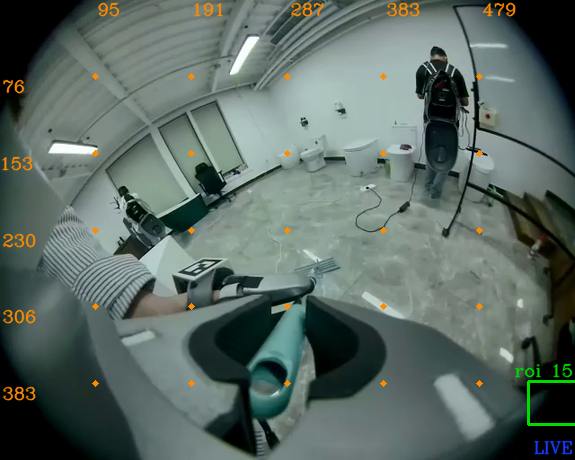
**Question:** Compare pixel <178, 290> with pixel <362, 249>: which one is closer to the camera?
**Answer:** Pixel <178, 290>

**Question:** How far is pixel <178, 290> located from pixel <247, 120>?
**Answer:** Around 4.55 metres

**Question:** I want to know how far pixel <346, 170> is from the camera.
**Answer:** Around 2.35 metres

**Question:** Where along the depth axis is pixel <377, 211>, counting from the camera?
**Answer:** Around 1.25 metres

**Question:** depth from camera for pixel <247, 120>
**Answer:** Around 3.20 metres

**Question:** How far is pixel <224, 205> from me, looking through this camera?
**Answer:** Around 3.12 metres

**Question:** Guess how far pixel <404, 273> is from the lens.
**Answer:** Around 0.72 metres

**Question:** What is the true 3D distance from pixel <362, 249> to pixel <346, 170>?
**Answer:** Around 1.94 metres

